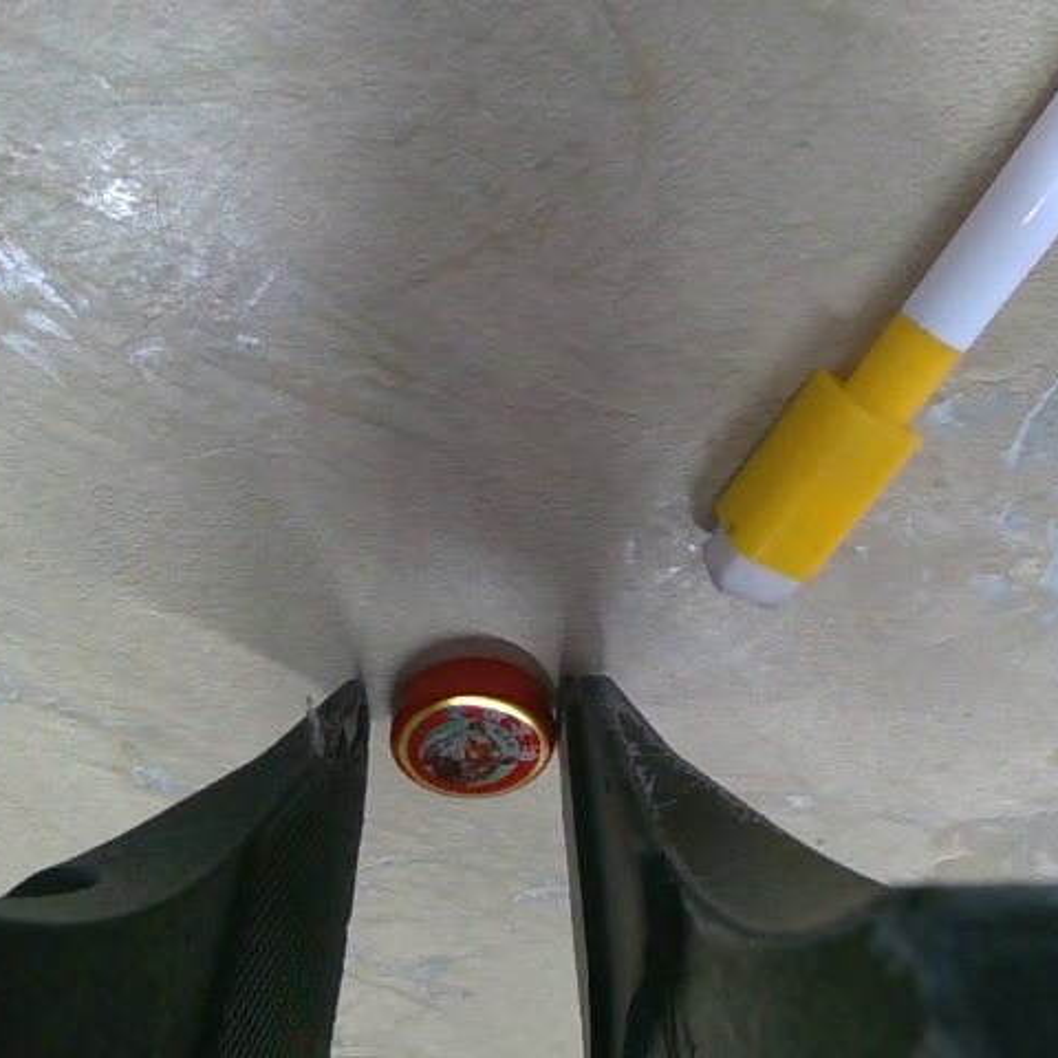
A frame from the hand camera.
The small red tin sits 14.3 centimeters from the camera.
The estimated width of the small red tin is 2.5 centimeters.
